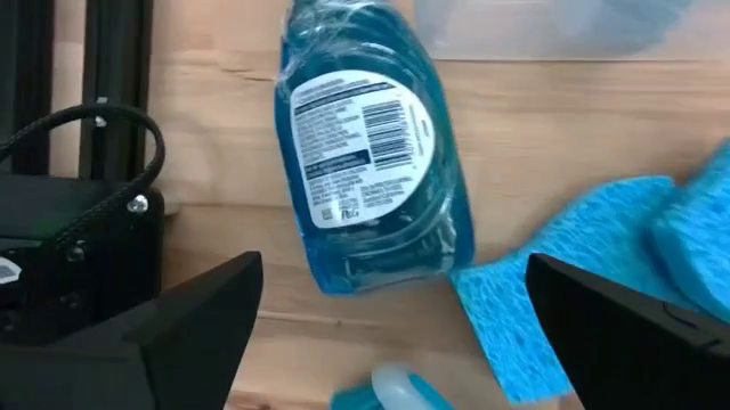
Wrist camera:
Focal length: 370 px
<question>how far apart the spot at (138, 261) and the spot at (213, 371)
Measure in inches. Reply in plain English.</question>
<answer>It's about 4.6 inches.</answer>
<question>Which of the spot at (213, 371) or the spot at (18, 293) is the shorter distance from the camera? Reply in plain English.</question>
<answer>The spot at (213, 371), I think.</answer>
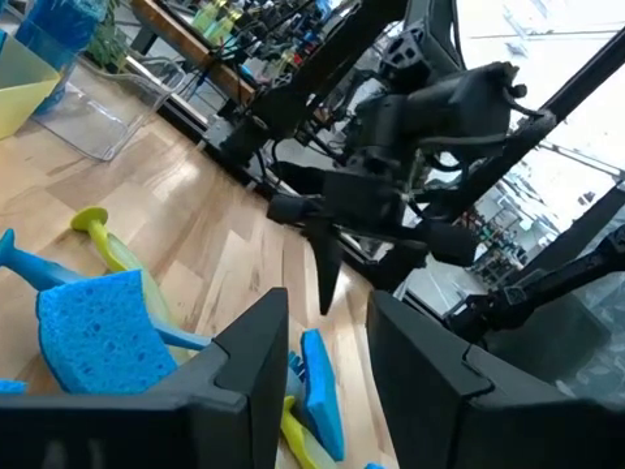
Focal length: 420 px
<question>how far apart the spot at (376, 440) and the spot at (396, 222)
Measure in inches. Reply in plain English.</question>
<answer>It's about 9.1 inches.</answer>
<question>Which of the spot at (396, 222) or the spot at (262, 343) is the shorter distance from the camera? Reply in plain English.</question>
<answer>The spot at (262, 343), I think.</answer>
